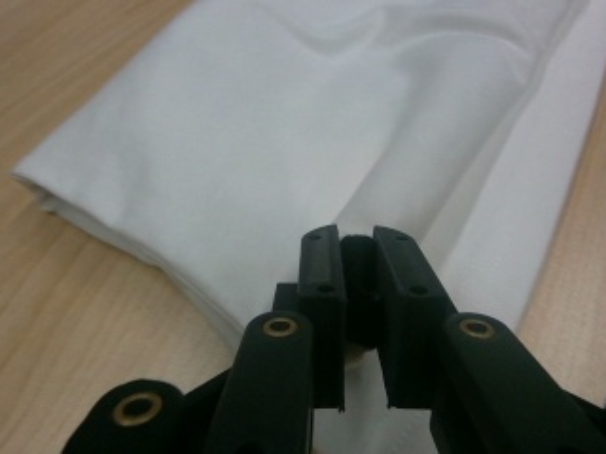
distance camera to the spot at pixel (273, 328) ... 0.071 metres
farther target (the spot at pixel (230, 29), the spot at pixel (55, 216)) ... the spot at pixel (230, 29)
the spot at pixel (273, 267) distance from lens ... 0.122 metres
